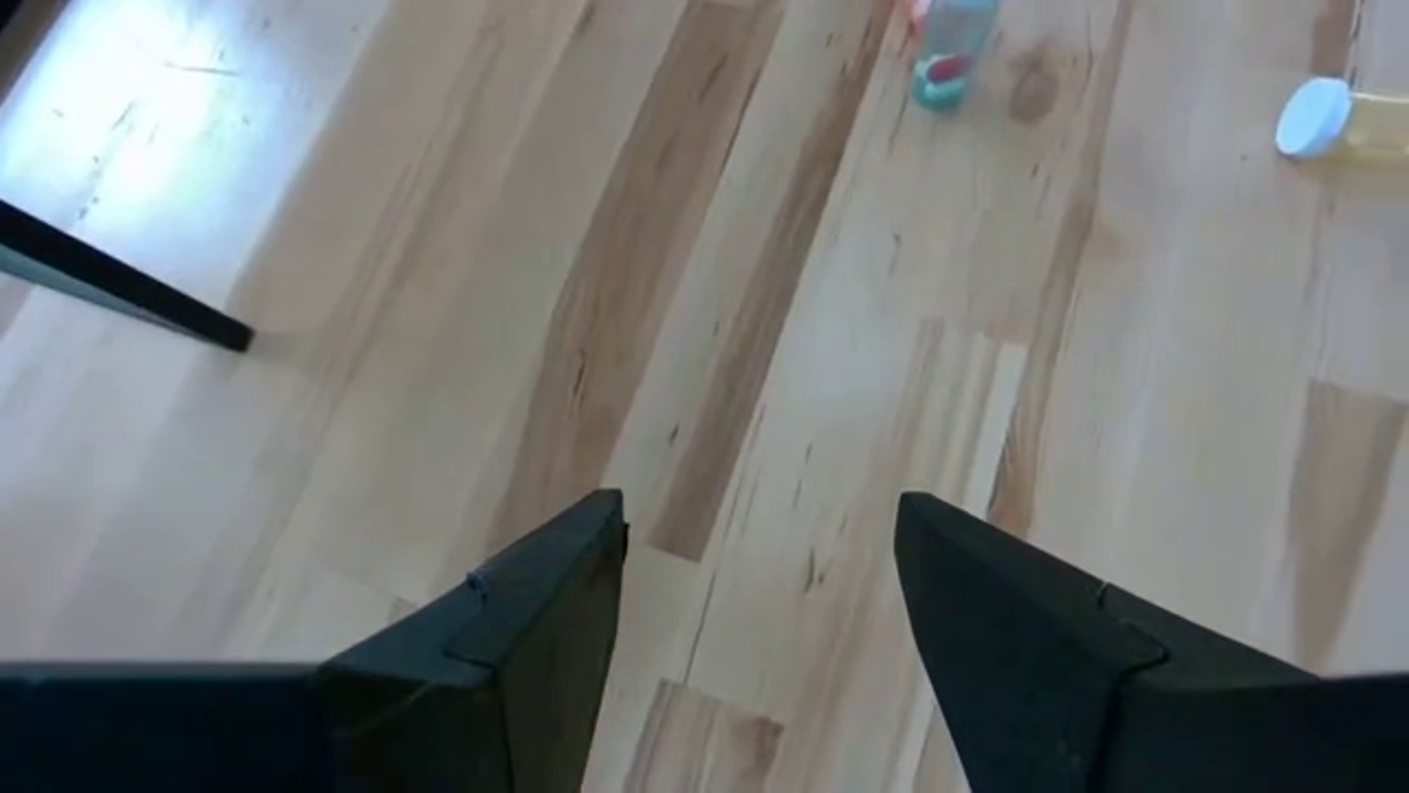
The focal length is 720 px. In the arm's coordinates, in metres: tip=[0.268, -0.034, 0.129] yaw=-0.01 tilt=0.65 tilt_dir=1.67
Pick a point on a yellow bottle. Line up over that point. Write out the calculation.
Yellow bottle: pixel (1344, 124)
Where the gripper would land: (774, 578)
Offset right in the picture ≈ 0.208 m
Offset up in the picture ≈ 0.155 m
Picture right, in the arm's axes = (cos(yaw), sin(yaw)) = (cos(-0.01), sin(-0.01)) = (1.000, -0.010)
Picture up, in the arm's axes = (-sin(yaw), cos(yaw)) = (0.010, 1.000)
Move = offset right * picture right + offset up * picture up = 0.208 * (1.000, -0.010) + 0.155 * (0.010, 1.000) = (0.210, 0.153) m
Target = tip + move = (0.268, -0.034) + (0.210, 0.153) = (0.478, 0.119) m
Length of the move = sqrt(0.210^2 + 0.153^2) = 0.260 m
Lined up already (within 0.02 m)? 0.260 >= 0.02, so no
